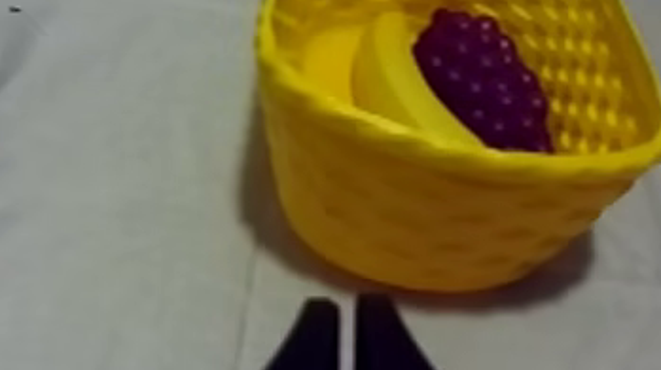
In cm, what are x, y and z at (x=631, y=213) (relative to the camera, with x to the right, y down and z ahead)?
(16.8, 1.7, 38.9)

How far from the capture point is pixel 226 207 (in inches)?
13.78

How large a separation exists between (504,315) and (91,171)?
0.209 meters

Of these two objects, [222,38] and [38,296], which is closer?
[38,296]

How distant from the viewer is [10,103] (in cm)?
37.1

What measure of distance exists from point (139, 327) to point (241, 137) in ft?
0.402

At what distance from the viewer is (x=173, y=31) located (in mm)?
430

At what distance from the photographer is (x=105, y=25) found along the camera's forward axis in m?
0.425

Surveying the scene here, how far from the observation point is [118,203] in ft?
1.114

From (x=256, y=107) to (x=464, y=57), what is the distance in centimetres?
11.6

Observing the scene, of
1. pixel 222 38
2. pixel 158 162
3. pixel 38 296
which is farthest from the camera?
pixel 222 38

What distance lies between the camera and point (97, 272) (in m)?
0.313

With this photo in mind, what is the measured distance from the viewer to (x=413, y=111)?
1.201 ft

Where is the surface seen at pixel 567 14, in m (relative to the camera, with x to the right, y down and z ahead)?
(0.135, -0.097, 0.399)

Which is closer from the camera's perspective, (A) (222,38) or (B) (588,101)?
(B) (588,101)

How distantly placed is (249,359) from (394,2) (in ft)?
0.797

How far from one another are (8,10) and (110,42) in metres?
0.078

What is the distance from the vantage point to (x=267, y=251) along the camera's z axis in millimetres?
337

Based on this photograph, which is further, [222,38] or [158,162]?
[222,38]

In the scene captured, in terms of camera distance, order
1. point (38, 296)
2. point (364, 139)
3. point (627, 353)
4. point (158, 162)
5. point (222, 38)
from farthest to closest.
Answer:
point (222, 38)
point (158, 162)
point (627, 353)
point (38, 296)
point (364, 139)

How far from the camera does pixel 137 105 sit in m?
0.385

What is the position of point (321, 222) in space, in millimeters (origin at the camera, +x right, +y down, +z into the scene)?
(-4, 16, 305)

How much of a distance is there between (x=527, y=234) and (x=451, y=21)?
0.547 ft
